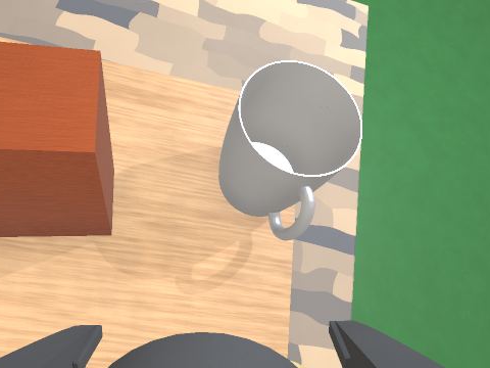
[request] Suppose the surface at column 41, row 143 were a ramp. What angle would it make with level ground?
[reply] 0°
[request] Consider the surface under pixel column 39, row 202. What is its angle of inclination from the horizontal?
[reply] 90°
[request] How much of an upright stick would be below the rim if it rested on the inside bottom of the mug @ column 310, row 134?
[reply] 11.5 centimeters
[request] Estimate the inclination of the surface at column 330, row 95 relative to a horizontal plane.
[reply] 90°
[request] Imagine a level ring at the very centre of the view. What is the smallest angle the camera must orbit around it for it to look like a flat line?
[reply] 65°
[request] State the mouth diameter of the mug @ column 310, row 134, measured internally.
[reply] 8.8 centimeters
